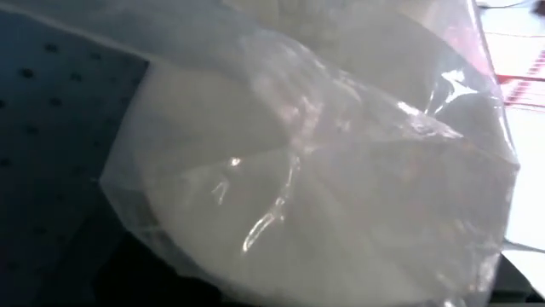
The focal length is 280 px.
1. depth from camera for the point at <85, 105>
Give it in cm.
22cm
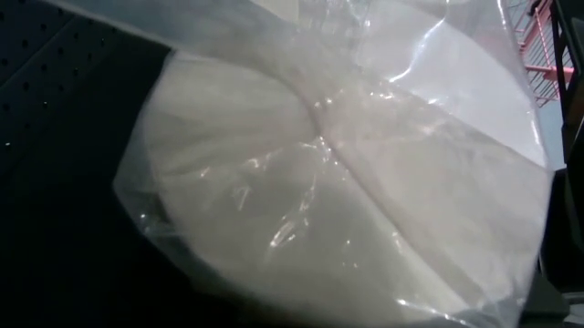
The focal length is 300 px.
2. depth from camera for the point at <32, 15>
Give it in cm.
25cm
